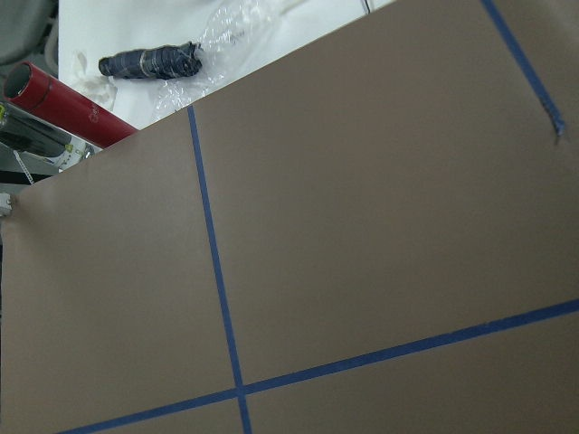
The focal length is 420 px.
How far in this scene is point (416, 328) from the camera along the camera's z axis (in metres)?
0.413

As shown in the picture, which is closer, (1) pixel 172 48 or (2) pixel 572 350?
(2) pixel 572 350

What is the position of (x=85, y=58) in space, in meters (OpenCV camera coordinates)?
(-0.450, -0.355, 0.924)

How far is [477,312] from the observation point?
1.297 ft

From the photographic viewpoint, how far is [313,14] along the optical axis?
0.701 m

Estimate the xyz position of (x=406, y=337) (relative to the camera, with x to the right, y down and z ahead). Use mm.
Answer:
(115, 117, 414)

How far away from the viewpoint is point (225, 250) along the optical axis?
0.525m

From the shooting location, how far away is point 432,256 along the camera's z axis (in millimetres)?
424

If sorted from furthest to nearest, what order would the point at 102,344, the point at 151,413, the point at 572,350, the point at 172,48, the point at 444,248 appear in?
the point at 172,48 > the point at 102,344 > the point at 151,413 > the point at 444,248 > the point at 572,350

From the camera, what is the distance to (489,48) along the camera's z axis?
455mm

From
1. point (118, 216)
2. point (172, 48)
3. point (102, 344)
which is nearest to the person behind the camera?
point (102, 344)

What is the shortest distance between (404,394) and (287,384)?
123 millimetres

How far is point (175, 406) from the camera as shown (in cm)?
49.8

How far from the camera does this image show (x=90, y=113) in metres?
0.679

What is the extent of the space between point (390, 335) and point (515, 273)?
0.131 meters

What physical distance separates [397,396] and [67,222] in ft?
1.778

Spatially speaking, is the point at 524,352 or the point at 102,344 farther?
the point at 102,344

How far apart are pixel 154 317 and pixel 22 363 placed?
0.814 feet

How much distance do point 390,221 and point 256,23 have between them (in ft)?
1.556

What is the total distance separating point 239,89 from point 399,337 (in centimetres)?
38.5

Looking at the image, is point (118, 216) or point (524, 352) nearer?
point (524, 352)

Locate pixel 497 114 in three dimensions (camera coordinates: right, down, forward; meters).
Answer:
(0.214, -0.109, 0.434)

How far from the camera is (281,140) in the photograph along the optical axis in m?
0.534
